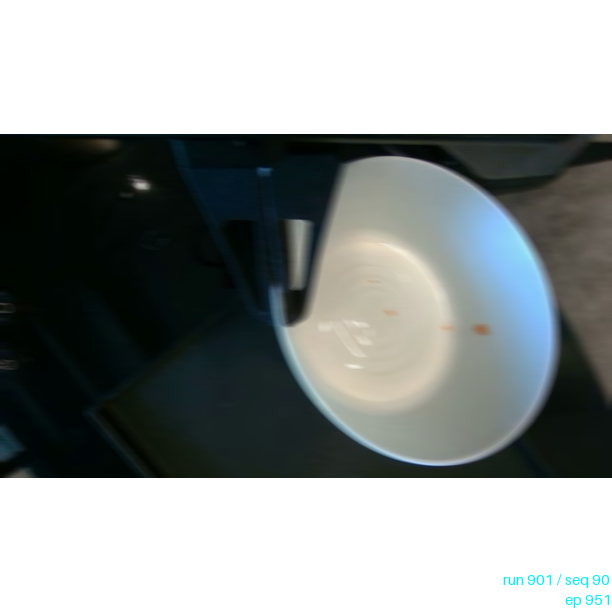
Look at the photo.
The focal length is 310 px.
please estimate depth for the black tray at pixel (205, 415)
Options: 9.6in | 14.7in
9.6in
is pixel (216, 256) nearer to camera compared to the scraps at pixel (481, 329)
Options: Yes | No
No
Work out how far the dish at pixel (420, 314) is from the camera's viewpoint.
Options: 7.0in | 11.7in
7.0in
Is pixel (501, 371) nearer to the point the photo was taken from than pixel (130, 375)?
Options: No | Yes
Yes
